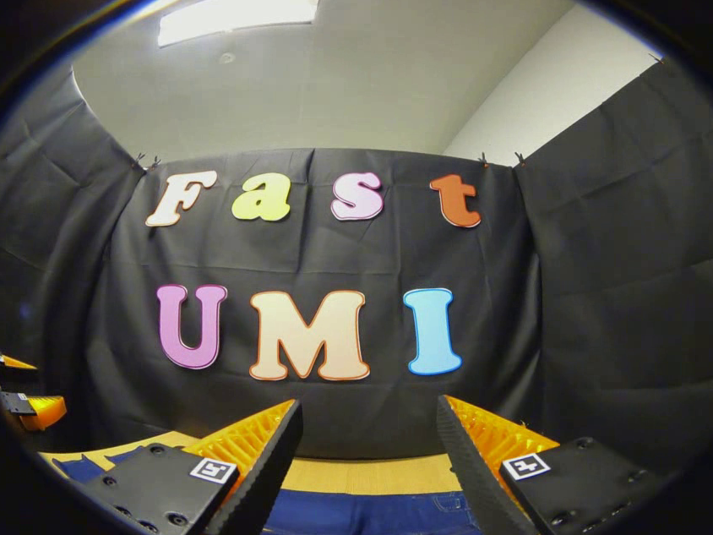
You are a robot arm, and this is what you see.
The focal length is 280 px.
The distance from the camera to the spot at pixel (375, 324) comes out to seventy-five centimetres.
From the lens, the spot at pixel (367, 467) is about fifty-eight centimetres away.
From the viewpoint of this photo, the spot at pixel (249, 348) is seventy-two centimetres away.
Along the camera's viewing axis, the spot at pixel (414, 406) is sixty-eight centimetres out.
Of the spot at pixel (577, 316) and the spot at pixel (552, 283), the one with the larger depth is the spot at pixel (552, 283).
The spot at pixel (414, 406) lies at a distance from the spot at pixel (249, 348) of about fifty-three centimetres.
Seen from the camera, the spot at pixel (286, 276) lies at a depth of seventy-seven centimetres.
